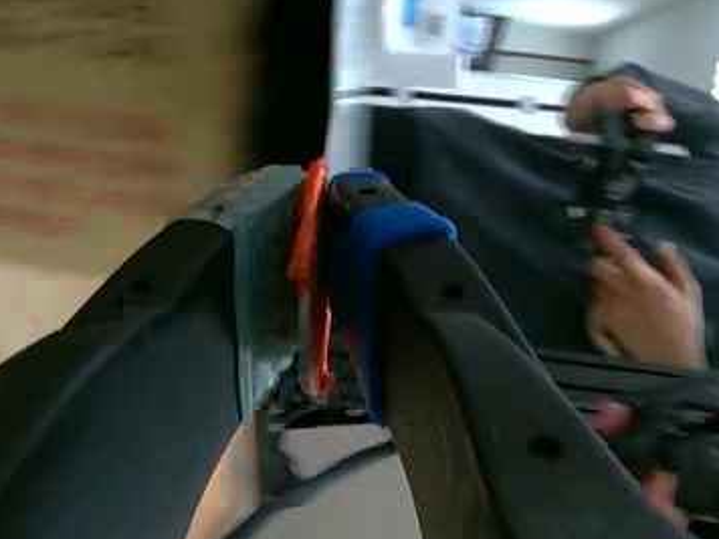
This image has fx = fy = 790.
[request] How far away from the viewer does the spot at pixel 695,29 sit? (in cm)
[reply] Roughly 265.1 cm.
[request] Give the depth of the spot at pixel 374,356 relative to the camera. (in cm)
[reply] Roughly 9.7 cm.
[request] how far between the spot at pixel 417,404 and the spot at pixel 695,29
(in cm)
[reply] Roughly 295.2 cm.
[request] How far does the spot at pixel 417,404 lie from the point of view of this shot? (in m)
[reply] Roughly 0.085 m.
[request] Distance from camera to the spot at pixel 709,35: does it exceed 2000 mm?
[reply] Yes.
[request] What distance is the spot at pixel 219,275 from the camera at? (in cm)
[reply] Roughly 9.0 cm.
